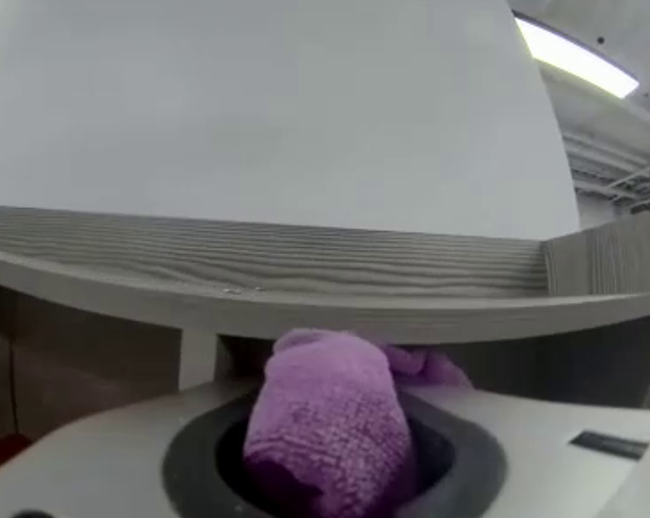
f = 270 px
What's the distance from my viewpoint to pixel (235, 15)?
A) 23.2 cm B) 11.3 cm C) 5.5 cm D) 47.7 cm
A
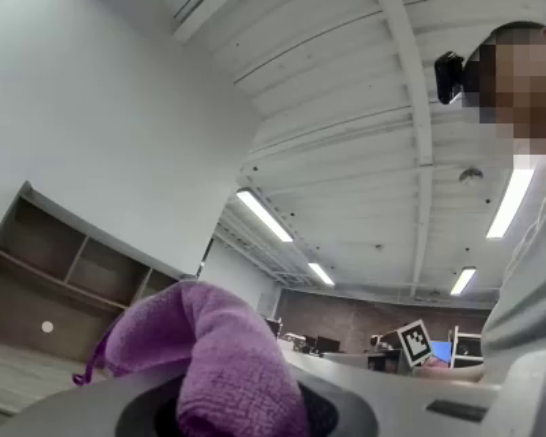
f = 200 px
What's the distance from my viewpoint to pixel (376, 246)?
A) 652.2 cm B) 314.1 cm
B
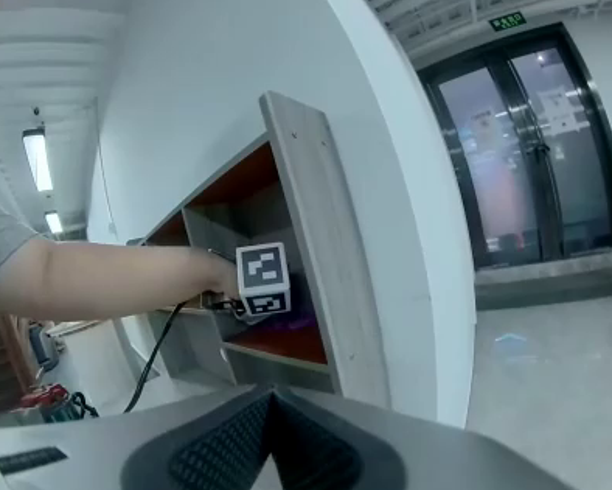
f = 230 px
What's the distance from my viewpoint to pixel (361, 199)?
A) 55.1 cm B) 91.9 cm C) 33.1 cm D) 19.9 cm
C
